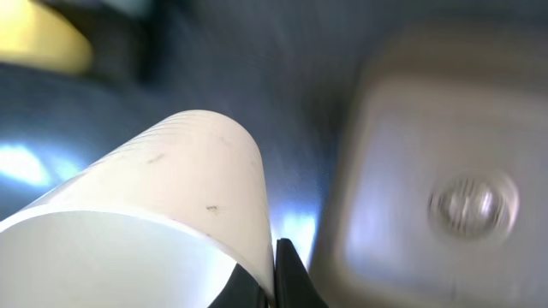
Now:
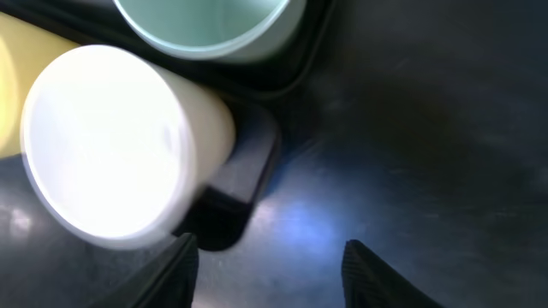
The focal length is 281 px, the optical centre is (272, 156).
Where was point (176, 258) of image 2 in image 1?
on the gripper
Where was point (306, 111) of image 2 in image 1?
[173, 23]
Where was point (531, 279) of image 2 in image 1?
[303, 86]
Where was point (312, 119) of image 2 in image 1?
[176, 26]
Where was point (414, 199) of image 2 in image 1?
[236, 58]
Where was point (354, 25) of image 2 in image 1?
out of view
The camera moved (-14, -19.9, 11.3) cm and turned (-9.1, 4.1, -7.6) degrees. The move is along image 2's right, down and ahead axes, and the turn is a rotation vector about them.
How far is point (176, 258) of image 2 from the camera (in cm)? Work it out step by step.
Match in image 1: it moves with the camera, so can't triangulate
Estimated depth ≈ 8.0 cm
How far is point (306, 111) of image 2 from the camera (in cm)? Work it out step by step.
Match in image 1: (173, 23)
Lens distortion: small
With the camera's turn undone = (173, 23) rotated by (9.1, -4.1, 7.6) degrees = (163, -57)
Disparity in y = -57 − 111 = -168 px
Pixels from centre = -57 − 156 = -213 px
Depth = (focal length × move down − pixels from centre × move ahead) / disparity = (281 × (-19.9) − (-213) × 11.3) / (-168) = (-5591.9 − (-2406.9)) / (-168) = -3185 / (-168) = 19.0 cm
